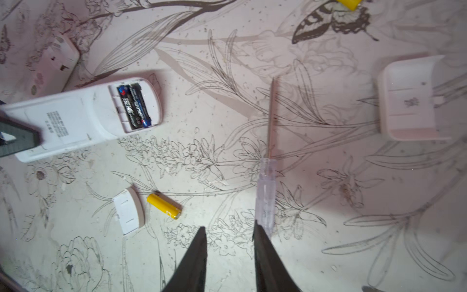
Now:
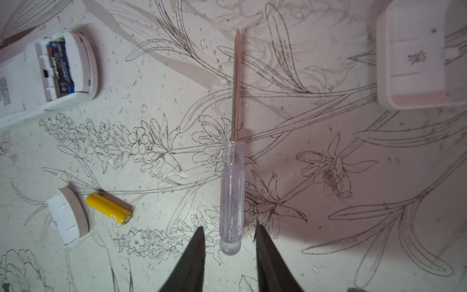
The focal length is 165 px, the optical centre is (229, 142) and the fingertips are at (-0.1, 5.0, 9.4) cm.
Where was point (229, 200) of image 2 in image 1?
[263, 205]
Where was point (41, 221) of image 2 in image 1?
[106, 214]
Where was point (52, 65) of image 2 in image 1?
[125, 104]
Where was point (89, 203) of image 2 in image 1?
[149, 201]
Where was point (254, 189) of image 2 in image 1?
[282, 197]
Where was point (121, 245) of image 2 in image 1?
[169, 237]
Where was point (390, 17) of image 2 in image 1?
[388, 72]
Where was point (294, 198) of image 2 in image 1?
[315, 206]
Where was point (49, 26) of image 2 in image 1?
[130, 68]
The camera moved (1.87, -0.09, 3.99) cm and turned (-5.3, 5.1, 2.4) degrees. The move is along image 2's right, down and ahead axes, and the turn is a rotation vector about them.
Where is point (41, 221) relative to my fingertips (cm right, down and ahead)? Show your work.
Same point in image 1: (106, 214)
Lens distortion: small
Corrected for the turn = (106, 214) rotated by (5.3, -5.1, -2.4) degrees = (90, 206)
Shift in x = 90 - 41 = 49 px
Pixels from centre = 90 - 229 = -139 px
Depth = (focal length · move right - pixels from centre · move ahead) / shift = (165 · 1.87 - (-139) · 3.99) / 49 = (308.55 - (-554.61)) / 49 = 863.16 / 49 = 17.6 cm
Right of the camera ≈ -20.1 cm
Down from the camera ≈ 8.0 cm
From the fingertips = (right, down, depth) - fingertips = (-20.1, 8.0, 17.6) - (-0.1, 5.0, 9.4) = (-20.0, 3.0, 8.2) cm
Between the fingers? no
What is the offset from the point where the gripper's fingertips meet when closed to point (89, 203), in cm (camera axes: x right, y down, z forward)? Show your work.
Same point in image 1: (149, 201)
Lens distortion: small
Corrected for the turn = (149, 201) rotated by (5.3, -5.1, -2.4) degrees = (135, 190)
Shift in x = 135 - 89 = 46 px
Pixels from centre = 135 - 229 = -94 px
Depth = (focal length · move right - pixels from centre · move ahead) / shift = (165 · 1.87 - (-94) · 3.99) / 46 = (308.55 - (-375.06)) / 46 = 683.61 / 46 = 14.9 cm
Right of the camera ≈ -12.6 cm
Down from the camera ≈ 5.2 cm
From the fingertips = (right, down, depth) - fingertips = (-12.6, 5.2, 14.9) - (-0.1, 5.0, 9.4) = (-12.5, 0.2, 5.5) cm
Between the fingers? no
